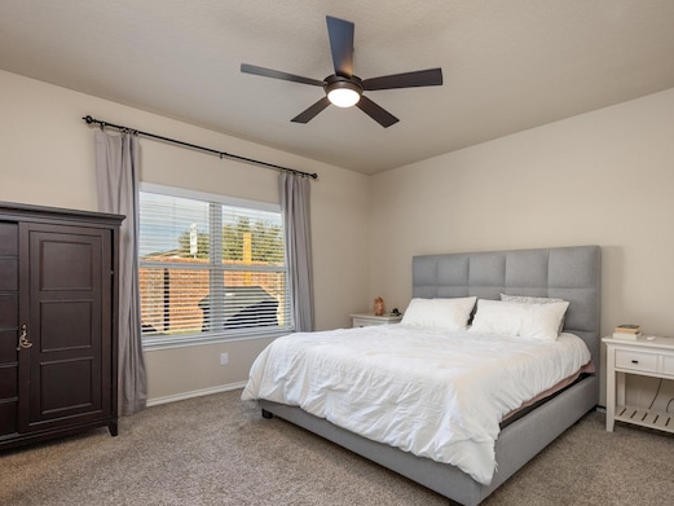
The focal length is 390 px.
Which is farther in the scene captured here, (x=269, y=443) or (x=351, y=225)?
(x=351, y=225)

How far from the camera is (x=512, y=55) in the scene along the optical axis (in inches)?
107

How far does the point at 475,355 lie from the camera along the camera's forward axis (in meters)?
2.45

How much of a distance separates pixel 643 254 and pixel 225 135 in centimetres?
413

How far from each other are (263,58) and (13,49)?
1.70 meters

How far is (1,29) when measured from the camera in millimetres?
2566

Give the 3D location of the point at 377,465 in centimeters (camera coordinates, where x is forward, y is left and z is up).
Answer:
(242, -26, -137)

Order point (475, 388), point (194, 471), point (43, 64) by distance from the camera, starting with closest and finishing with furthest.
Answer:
point (475, 388)
point (194, 471)
point (43, 64)

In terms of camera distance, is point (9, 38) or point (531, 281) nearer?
point (9, 38)

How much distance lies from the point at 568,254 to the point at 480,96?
162 centimetres

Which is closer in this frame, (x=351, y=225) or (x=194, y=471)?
(x=194, y=471)

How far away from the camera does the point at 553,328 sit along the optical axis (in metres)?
3.12

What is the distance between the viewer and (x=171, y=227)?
12.8ft

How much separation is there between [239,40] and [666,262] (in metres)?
3.66

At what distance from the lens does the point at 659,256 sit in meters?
3.14

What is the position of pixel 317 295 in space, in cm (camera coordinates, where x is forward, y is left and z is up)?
(498, 25, -56)

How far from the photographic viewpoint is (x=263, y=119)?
385cm

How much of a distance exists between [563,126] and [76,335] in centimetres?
454

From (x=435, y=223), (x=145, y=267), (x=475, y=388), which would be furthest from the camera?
(x=435, y=223)

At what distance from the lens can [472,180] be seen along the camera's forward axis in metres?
4.47

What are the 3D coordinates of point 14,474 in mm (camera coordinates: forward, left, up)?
(2321, 1954, -1347)

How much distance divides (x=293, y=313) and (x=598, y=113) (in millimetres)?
3676

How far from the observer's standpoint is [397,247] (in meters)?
5.29
